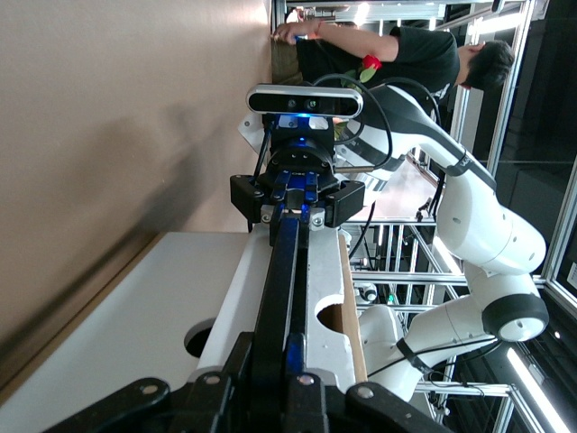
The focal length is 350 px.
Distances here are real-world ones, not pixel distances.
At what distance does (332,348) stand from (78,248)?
0.207 m

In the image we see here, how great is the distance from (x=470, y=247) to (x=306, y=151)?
34.4cm

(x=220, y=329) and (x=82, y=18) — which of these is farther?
(x=82, y=18)

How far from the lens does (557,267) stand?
1445 mm

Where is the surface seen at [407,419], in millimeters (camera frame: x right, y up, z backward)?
(32, -55, -96)

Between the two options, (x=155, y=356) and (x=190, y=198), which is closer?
(x=155, y=356)

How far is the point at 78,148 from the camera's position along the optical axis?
0.262 m

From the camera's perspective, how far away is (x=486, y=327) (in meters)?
0.621

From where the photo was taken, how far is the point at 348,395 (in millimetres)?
109

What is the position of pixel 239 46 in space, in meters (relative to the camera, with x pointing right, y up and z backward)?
(-0.119, 0.398, -0.794)

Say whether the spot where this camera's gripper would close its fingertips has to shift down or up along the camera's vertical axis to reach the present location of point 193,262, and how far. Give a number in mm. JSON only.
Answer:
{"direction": "up", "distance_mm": 23}

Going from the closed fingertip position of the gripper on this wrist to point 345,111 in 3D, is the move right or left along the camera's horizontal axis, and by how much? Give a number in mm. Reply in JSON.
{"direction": "right", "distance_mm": 61}

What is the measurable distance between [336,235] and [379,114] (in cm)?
23.6

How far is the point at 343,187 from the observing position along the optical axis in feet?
1.078

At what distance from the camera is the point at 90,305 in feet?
0.900

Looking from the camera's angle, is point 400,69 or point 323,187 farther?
point 400,69

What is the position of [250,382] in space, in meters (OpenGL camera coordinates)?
(-0.016, -0.062, -0.135)

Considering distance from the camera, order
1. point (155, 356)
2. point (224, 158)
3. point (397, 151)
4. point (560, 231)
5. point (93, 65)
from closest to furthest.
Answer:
point (155, 356)
point (93, 65)
point (397, 151)
point (224, 158)
point (560, 231)

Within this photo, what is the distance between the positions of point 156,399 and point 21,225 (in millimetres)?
171

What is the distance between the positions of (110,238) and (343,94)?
245 mm

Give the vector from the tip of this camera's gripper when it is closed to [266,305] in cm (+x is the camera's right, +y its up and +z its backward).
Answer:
(-0.2, 2.2, -0.3)

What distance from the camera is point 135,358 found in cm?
21.6

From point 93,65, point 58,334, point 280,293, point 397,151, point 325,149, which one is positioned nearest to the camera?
point 280,293

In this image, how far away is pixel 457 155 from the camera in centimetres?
50.1

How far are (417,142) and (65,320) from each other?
1.496ft

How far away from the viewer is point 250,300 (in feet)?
0.690

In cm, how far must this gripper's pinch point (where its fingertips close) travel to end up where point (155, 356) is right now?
9.4
